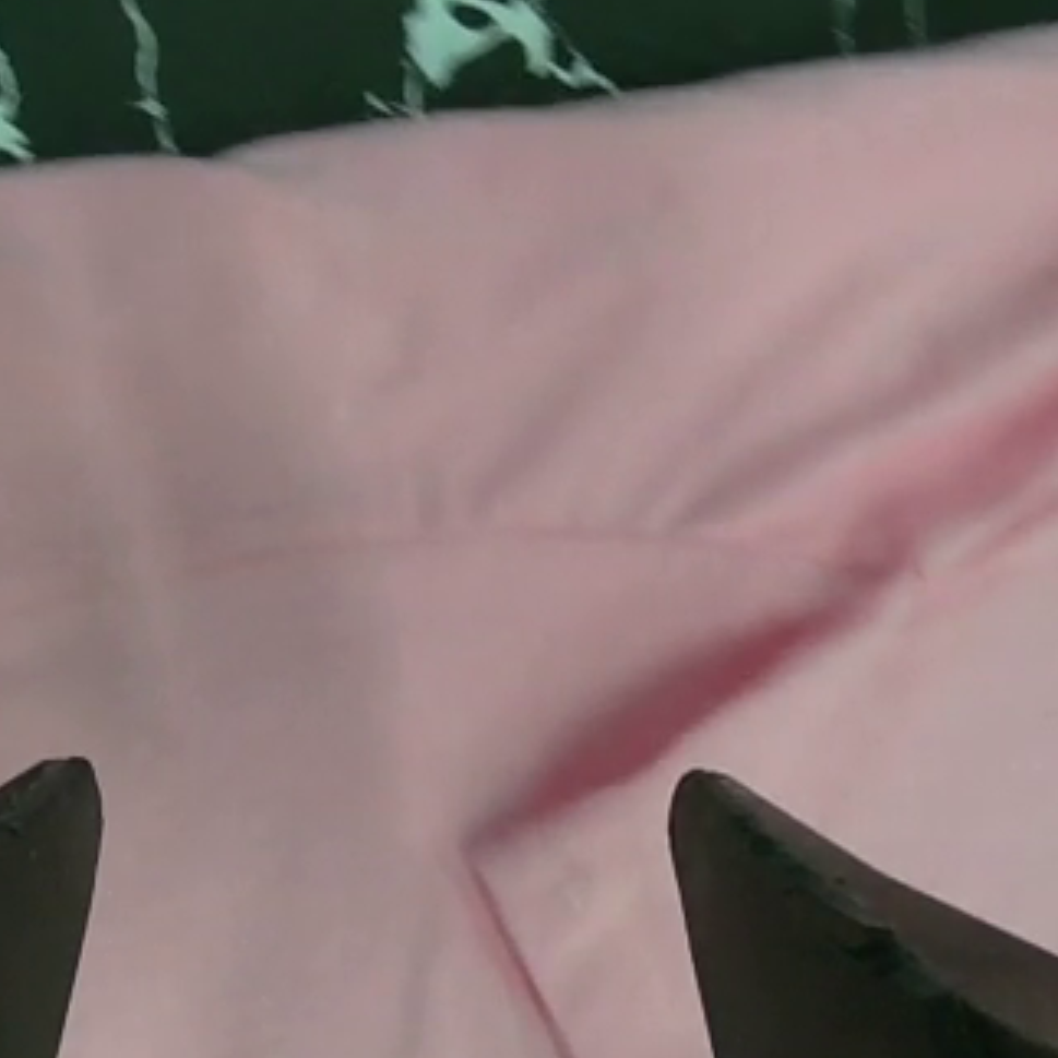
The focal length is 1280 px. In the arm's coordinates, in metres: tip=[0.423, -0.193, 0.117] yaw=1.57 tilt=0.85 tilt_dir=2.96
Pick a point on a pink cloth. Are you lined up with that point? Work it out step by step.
Pink cloth: pixel (925, 447)
Spot straight below the gripper: (283, 723)
Offset right in the picture ~ 0.133 m
Offset up in the picture ~ 0.058 m
Picture right, in the arm's axes = (cos(yaw), sin(yaw)) = (cos(1.57), sin(1.57)) = (0.001, 1.000)
Picture up, in the arm's axes = (-sin(yaw), cos(yaw)) = (-1.000, 0.001)
Move = offset right * picture right + offset up * picture up = 0.133 * (0.001, 1.000) + 0.058 * (-1.000, 0.001) = (-0.058, 0.133) m
Goal = tip + move = (0.423, -0.193) + (-0.058, 0.133) = (0.365, -0.060) m
Length of the move = sqrt((-0.058)**2 + 0.133**2) = 0.145 m
Lined up (within 0.02 m)? 0.145 >= 0.02, so no
